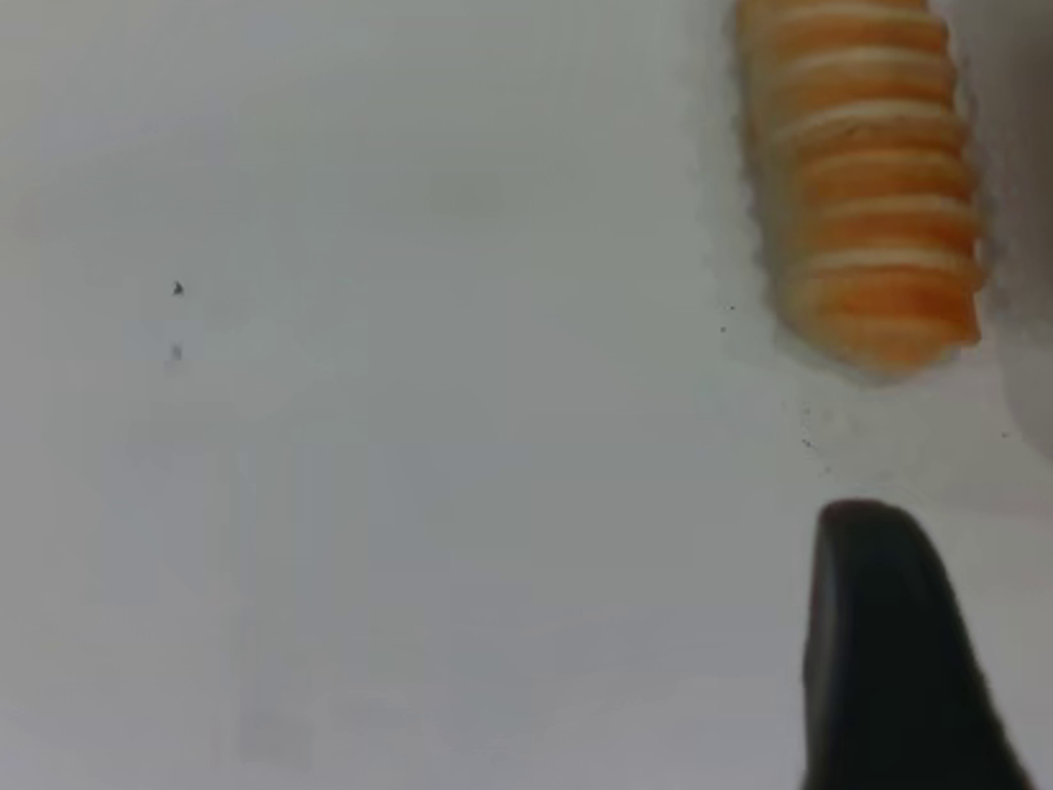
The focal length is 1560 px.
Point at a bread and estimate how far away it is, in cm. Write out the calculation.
Pixel: (857, 134)
Endpoints: (755, 163), (964, 128)
Span in the image = √((964 − 755)² + (163 − 128)²) = 212 px
Real span ≈ 6.3 cm
Depth = focal length × real span / span in the image = 1560 × 6.3 / 212 = 46.4 cm
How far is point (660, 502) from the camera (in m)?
0.459
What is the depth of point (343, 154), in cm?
49.4
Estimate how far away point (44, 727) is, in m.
0.427
